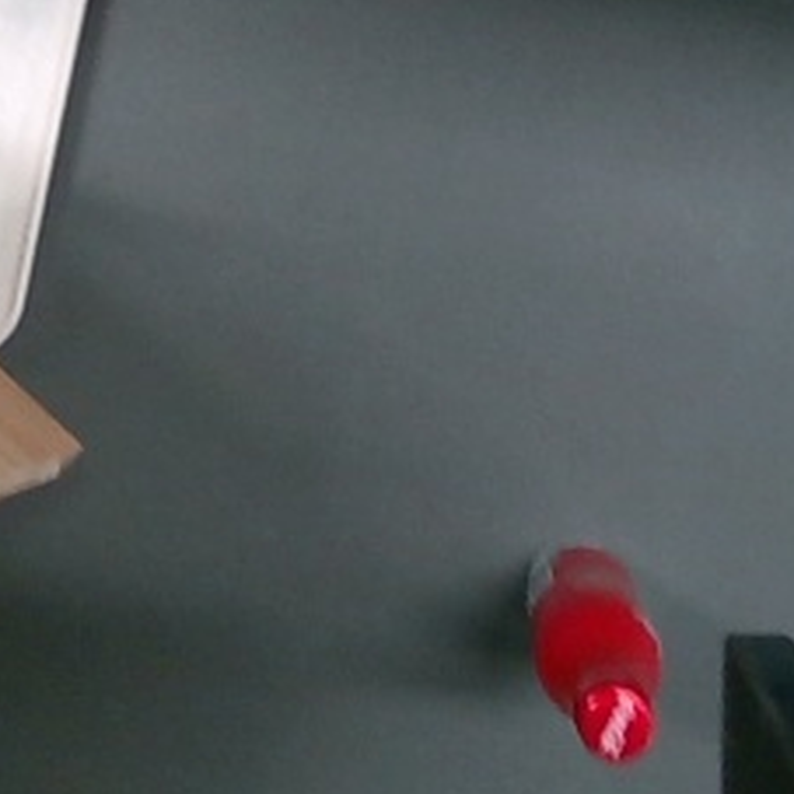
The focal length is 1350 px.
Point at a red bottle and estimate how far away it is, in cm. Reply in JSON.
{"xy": [596, 634], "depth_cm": 53.7}
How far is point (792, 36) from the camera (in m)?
0.671
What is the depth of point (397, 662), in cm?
67.1
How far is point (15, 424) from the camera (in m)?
0.481
